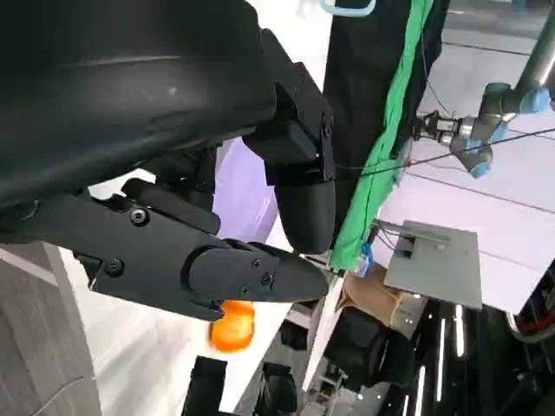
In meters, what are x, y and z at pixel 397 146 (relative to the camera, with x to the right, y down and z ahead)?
(0.400, -0.218, 1.183)

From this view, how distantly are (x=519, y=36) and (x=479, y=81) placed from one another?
22.55 inches

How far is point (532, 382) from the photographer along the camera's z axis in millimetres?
3560

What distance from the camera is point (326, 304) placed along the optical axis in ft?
3.977

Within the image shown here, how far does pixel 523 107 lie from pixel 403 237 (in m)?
0.728

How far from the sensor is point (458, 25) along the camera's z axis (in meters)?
1.476

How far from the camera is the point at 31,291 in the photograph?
3.560 ft

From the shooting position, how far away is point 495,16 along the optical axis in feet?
4.529

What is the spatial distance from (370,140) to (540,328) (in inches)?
177.29

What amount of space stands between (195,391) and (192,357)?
9.35 inches

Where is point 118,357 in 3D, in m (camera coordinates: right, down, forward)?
(-0.140, 0.128, 0.290)

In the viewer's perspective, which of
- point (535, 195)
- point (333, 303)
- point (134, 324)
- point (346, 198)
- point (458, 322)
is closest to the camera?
point (134, 324)

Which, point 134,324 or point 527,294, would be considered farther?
point 527,294

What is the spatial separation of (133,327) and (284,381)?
0.465ft

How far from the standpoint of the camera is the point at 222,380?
21.6 cm

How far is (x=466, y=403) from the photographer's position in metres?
4.455

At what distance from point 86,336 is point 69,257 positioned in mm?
72

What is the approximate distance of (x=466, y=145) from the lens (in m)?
1.211

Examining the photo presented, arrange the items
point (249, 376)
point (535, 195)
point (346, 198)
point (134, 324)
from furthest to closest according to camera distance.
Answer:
1. point (535, 195)
2. point (346, 198)
3. point (249, 376)
4. point (134, 324)

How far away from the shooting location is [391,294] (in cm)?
137.7

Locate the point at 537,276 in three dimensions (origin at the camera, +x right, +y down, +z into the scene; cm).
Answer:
(161.6, 43.0, 214.0)

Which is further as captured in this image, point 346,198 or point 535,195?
point 535,195

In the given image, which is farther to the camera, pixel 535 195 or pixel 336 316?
pixel 535 195
